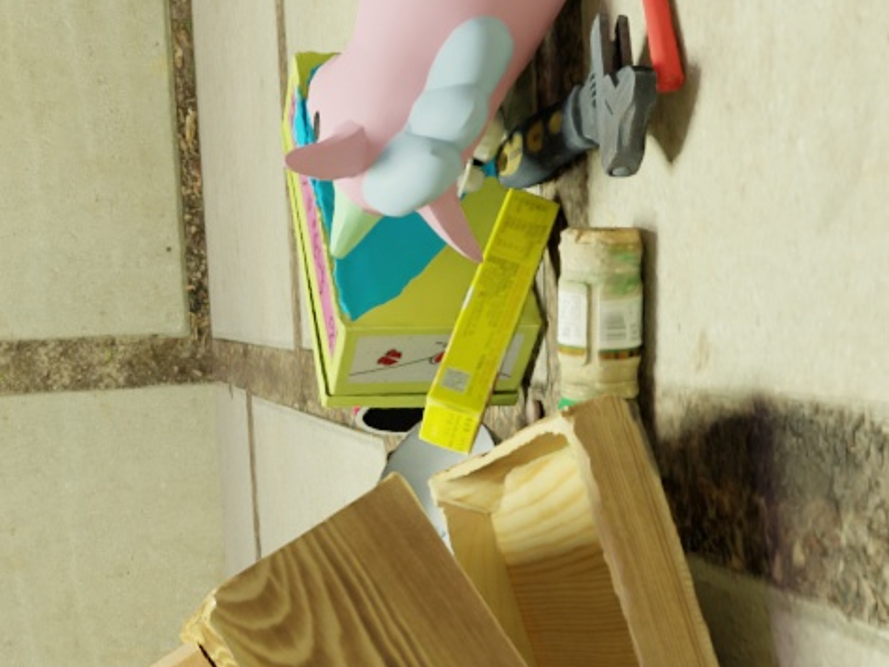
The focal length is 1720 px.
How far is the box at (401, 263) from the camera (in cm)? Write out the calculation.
Edge pixels: (325, 52), (379, 407)
True span ≈ 21.3 cm
Apparent span = √((379 - 325)² + (407 - 52)²) = 359 px
Depth = focal length · true span / apparent span = 1720 · 21.3 / 359 = 102.1 cm
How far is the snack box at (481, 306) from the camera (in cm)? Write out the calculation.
Edge pixels: (533, 194), (441, 447)
True span ≈ 14.0 cm
Apparent span = √((533 - 441)² + (447 - 194)²) = 269 px
Depth = focal length · true span / apparent span = 1720 · 14.0 / 269 = 89.5 cm
